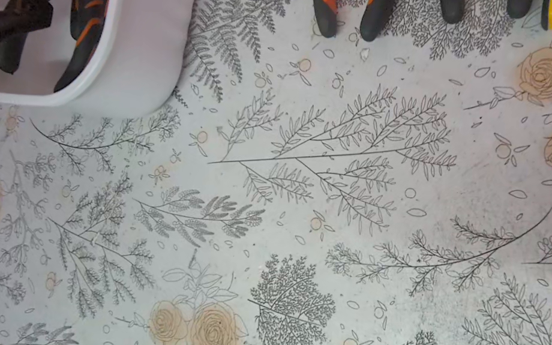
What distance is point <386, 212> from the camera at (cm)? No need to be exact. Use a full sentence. The depth of point <386, 212> is 23cm.
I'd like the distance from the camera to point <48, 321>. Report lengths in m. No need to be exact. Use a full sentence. In camera coordinates, point <48, 321> has a depth of 0.37m.
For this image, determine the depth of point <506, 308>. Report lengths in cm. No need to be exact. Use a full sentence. The z-distance from the camera to point <506, 308> is 18cm.
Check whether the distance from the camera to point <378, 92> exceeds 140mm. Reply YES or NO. YES
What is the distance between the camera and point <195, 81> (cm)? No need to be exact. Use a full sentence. Relative to the camera, point <195, 81> sits at a depth of 33cm.
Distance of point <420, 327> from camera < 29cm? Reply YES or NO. YES
